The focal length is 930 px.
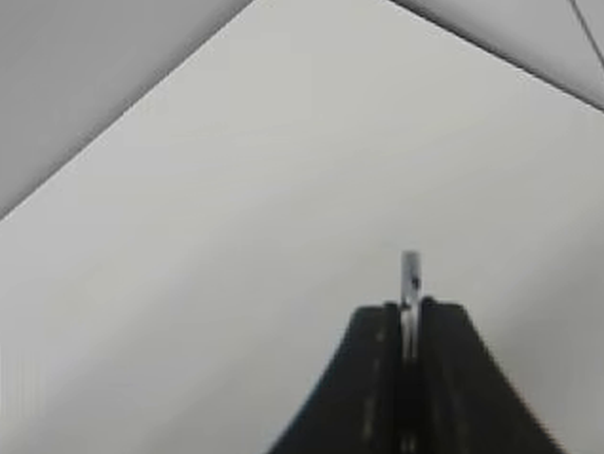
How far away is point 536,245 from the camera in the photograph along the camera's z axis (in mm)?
418

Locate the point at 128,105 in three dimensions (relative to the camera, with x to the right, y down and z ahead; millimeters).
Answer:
(-139, -99, 772)

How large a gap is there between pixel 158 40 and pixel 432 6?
247 mm

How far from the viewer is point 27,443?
562 mm

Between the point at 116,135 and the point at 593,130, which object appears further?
the point at 116,135

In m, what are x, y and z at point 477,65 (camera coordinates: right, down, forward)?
(0.101, -0.093, 0.527)

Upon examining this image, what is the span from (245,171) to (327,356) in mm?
186

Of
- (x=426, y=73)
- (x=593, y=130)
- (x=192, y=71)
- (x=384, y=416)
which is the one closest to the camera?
(x=384, y=416)

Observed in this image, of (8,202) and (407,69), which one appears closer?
(407,69)

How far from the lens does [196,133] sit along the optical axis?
0.680 meters

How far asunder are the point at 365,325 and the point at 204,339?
423 millimetres

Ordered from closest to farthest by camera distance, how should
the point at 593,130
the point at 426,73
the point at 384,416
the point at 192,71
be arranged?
the point at 384,416 < the point at 593,130 < the point at 426,73 < the point at 192,71

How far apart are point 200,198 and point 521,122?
23.5cm

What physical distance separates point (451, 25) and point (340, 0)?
106 mm

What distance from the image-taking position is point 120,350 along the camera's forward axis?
0.568 meters

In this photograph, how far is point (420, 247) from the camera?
46.4cm

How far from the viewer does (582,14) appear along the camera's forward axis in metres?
0.393

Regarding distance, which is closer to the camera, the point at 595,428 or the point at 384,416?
the point at 384,416

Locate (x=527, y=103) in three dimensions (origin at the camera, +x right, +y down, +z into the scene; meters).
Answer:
(0.119, -0.065, 0.482)

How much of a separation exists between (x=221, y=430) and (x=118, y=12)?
0.388 metres

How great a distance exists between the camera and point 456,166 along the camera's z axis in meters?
0.485

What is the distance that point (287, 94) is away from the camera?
63.7 centimetres

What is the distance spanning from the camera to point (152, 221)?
638 millimetres
